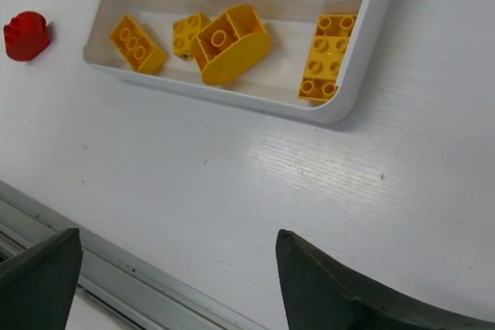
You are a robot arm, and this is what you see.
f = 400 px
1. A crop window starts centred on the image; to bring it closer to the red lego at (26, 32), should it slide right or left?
left
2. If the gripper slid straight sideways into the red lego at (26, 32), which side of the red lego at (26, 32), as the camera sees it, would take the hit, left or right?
right
